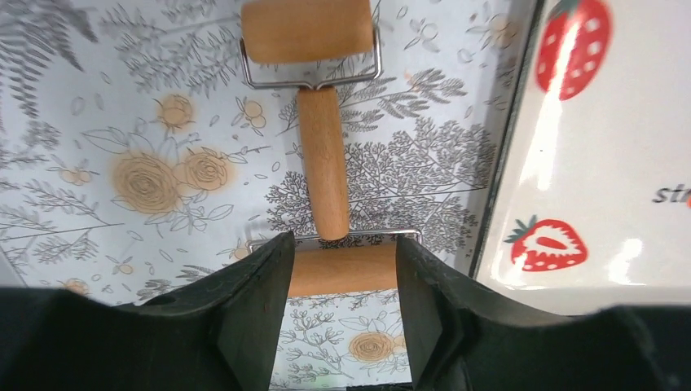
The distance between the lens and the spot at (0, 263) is 25.0 centimetres.
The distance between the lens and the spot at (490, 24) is 18.3 centimetres.
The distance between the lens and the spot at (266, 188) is 22.6 centimetres.
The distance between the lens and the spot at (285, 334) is 29.4 centimetres.
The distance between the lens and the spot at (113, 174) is 21.9 centimetres.
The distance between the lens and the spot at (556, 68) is 19.1 centimetres.
